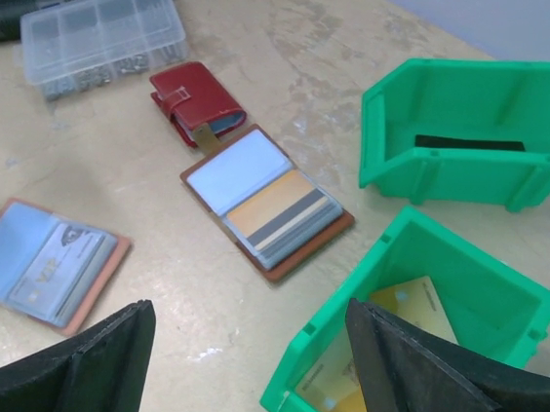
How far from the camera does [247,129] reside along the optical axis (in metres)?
0.467

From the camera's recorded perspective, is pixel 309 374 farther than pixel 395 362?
Yes

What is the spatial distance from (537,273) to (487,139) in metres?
0.150

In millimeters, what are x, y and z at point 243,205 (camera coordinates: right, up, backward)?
(-32, 1, -416)

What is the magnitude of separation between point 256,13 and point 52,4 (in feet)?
0.944

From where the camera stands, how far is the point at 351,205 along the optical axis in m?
0.425

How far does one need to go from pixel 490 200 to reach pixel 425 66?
141 millimetres

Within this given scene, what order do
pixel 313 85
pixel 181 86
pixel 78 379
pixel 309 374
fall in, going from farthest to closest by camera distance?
pixel 313 85 > pixel 181 86 > pixel 309 374 > pixel 78 379

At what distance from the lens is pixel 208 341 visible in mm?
362

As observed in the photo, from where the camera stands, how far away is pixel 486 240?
1.301 ft

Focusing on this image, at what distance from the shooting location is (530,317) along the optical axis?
0.285 meters

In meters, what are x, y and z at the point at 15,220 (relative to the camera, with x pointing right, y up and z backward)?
(-0.273, -0.015, -0.430)

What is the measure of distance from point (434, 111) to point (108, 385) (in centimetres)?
43.6

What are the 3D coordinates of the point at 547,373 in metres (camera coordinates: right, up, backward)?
(0.213, -0.132, -0.334)

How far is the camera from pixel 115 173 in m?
0.466

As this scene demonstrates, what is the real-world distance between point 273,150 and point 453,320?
9.28 inches

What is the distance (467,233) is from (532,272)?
0.204 ft

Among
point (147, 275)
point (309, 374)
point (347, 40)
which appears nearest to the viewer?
point (309, 374)

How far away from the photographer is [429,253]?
33.5 centimetres

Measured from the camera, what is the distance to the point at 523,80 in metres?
0.411

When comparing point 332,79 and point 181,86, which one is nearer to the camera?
point 181,86

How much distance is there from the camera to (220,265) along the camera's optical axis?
0.400 m

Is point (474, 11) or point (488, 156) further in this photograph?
point (474, 11)
